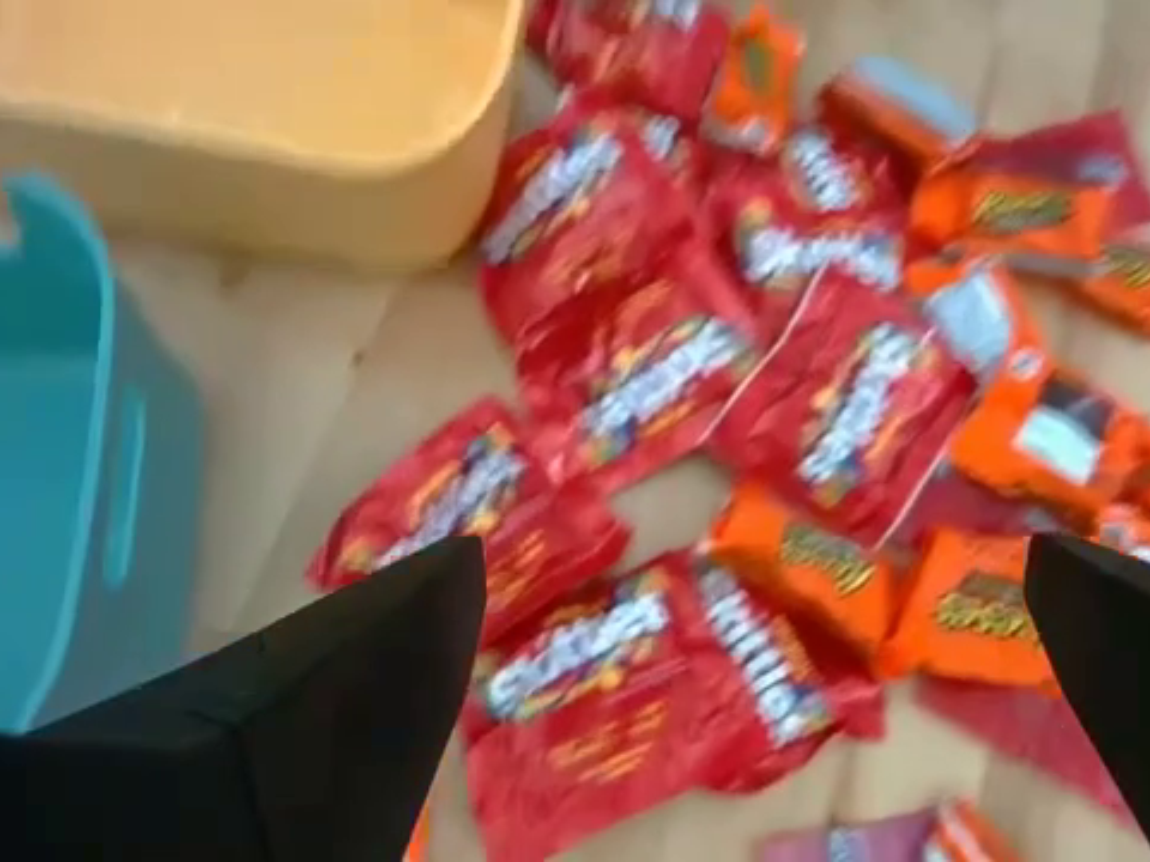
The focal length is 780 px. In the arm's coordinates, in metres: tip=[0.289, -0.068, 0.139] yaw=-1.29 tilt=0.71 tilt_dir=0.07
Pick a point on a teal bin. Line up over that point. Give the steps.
Teal bin: pixel (58, 417)
Going straight down, the gripper lands at: (646, 649)
Offset right in the image: about -0.181 m
Offset up in the image: about 0.069 m
Image right, in the arm's axes = (cos(yaw), sin(yaw)) = (cos(-1.29), sin(-1.29)) = (0.277, -0.961)
Image up, in the arm's axes = (-sin(yaw), cos(yaw)) = (0.961, 0.277)
Move = offset right * image right + offset up * image up = -0.181 * (0.277, -0.961) + 0.069 * (0.961, 0.277) = (0.016, 0.193) m
Goal = tip + move = (0.289, -0.068) + (0.016, 0.193) = (0.305, 0.125) m
Length of the move = sqrt(0.016^2 + 0.193^2) = 0.194 m
Already lined up (within 0.02 m)? 0.194 >= 0.02, so no
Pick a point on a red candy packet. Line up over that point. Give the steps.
Red candy packet: pixel (851, 398)
Going straight down, the gripper lands at: (646, 649)
Offset right in the image: about 0.064 m
Offset up in the image: about 0.079 m
Image right, in the arm's axes = (cos(yaw), sin(yaw)) = (cos(-1.29), sin(-1.29)) = (0.277, -0.961)
Image up, in the arm's axes = (-sin(yaw), cos(yaw)) = (0.961, 0.277)
Move = offset right * image right + offset up * image up = 0.064 * (0.277, -0.961) + 0.079 * (0.961, 0.277) = (0.094, -0.040) m
Goal = tip + move = (0.289, -0.068) + (0.094, -0.040) = (0.383, -0.108) m
Length of the move = sqrt(0.094^2 + (-0.040)^2) = 0.102 m
Already lined up (within 0.02 m)? 0.102 >= 0.02, so no
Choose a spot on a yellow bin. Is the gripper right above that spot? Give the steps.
Yellow bin: pixel (264, 82)
Going straight down, the gripper lands at: (646, 649)
Offset right in the image: about -0.141 m
Offset up in the image: about 0.200 m
Image right, in the arm's axes = (cos(yaw), sin(yaw)) = (cos(-1.29), sin(-1.29)) = (0.277, -0.961)
Image up, in the arm's axes = (-sin(yaw), cos(yaw)) = (0.961, 0.277)
Move = offset right * image right + offset up * image up = -0.141 * (0.277, -0.961) + 0.200 * (0.961, 0.277) = (0.153, 0.191) m
Goal = tip + move = (0.289, -0.068) + (0.153, 0.191) = (0.442, 0.123) m
Length of the move = sqrt(0.153^2 + 0.191^2) = 0.245 m
Lined up (within 0.02 m)? 0.245 >= 0.02, so no
